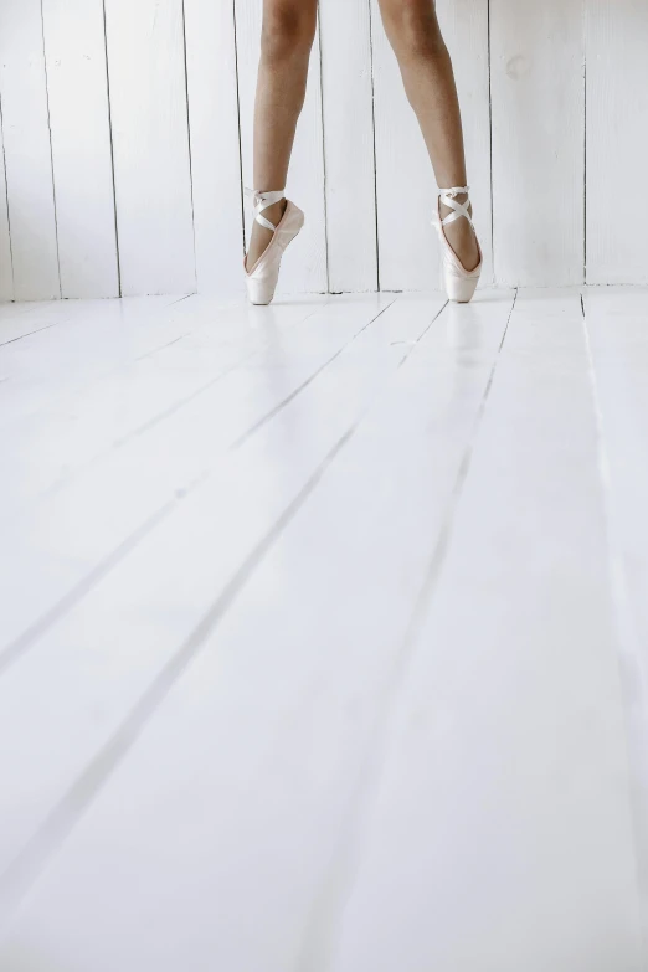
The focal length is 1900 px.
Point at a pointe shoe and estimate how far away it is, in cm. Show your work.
Pixel: (274, 247)
Endpoints: (260, 303), (282, 189)
Size in pixels = √((282 - 260)² + (303 - 189)²) = 116 px
True size ≈ 25.0 cm
Depth = focal length × true size / size in pixels = 1900 × 25.0 / 116 = 409.5 cm
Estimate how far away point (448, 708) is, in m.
2.144
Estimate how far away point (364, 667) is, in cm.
220.8
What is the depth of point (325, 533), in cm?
248.7
